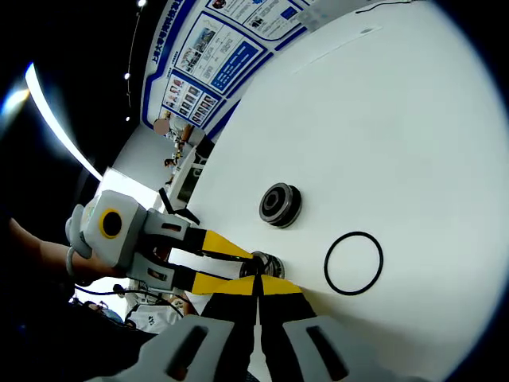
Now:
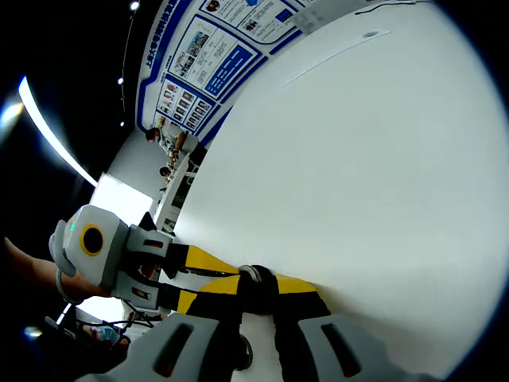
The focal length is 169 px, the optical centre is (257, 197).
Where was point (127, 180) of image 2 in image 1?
[132, 174]
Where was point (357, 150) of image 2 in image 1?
[353, 104]
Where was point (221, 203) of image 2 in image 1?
[242, 165]
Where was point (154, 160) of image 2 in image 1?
[159, 155]
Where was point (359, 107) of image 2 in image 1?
[354, 80]
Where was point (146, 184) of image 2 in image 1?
[151, 178]
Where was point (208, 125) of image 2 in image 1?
[214, 119]
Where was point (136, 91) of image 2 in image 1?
[142, 86]
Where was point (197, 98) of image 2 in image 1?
[203, 93]
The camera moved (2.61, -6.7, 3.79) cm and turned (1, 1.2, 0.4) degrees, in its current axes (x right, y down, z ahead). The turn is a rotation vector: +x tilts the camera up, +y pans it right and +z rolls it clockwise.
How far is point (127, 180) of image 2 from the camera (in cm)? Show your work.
Same point in image 1: (132, 174)
Lens distortion: too large to triangulate
Estimated depth ≈ 308.8 cm
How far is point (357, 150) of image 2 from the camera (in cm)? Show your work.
Same point in image 1: (353, 104)
Lens distortion: too large to triangulate
Estimated depth ≈ 11.7 cm
